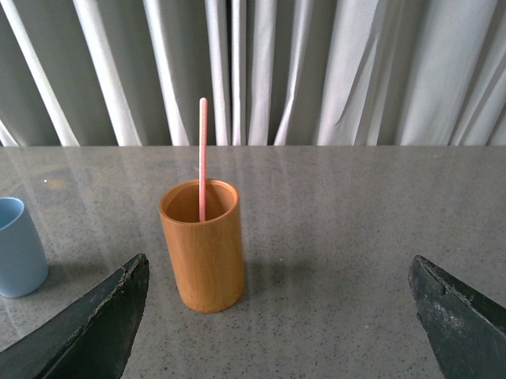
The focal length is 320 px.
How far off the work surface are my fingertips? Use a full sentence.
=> The fingertips are 9.4 inches off the work surface.
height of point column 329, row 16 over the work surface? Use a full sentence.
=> Point column 329, row 16 is 10.1 inches above the work surface.
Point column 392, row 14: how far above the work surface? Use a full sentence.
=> Relative to the work surface, the height of point column 392, row 14 is 10.3 inches.
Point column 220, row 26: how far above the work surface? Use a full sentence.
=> Relative to the work surface, the height of point column 220, row 26 is 9.7 inches.
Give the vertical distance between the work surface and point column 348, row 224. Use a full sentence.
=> Point column 348, row 224 is 0.0 inches above the work surface.
